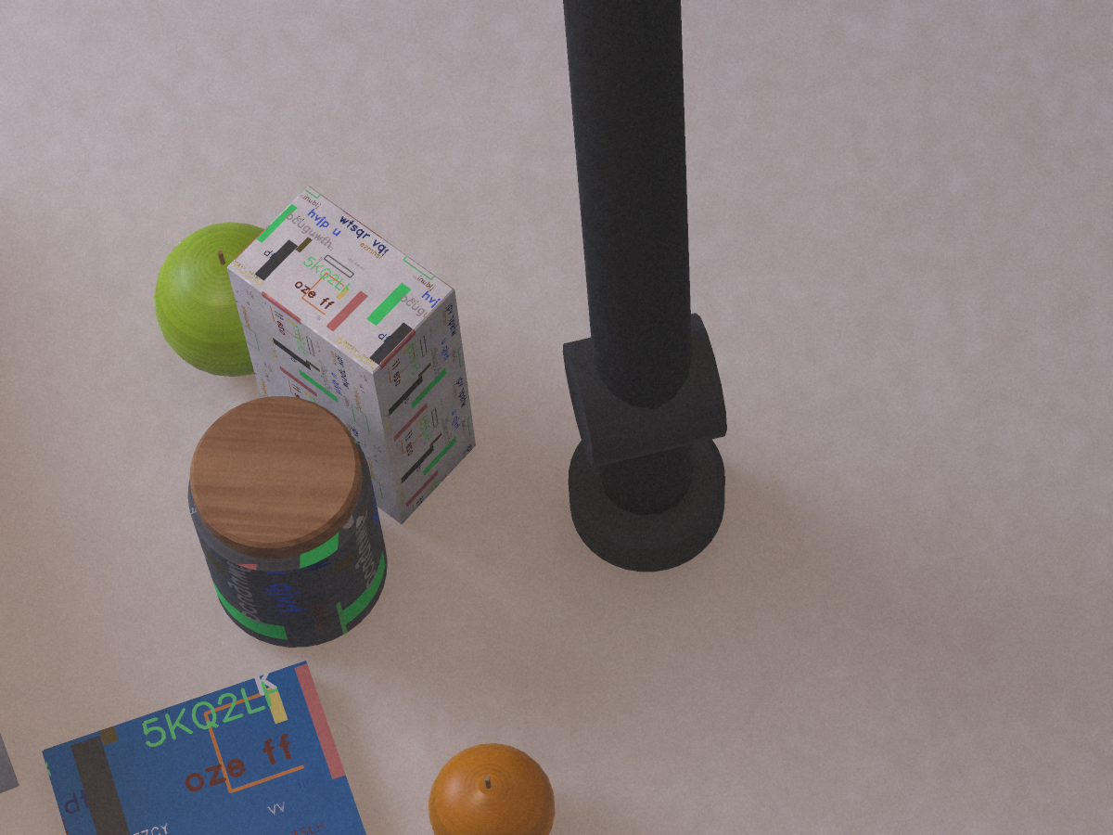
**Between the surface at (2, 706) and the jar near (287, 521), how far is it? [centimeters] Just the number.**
20

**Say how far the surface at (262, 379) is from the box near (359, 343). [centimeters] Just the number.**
13

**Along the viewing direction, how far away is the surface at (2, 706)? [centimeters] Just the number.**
148

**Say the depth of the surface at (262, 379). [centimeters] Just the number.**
150

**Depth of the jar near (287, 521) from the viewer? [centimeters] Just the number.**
140

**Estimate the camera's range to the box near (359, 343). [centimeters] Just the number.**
139

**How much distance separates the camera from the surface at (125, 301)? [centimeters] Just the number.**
159

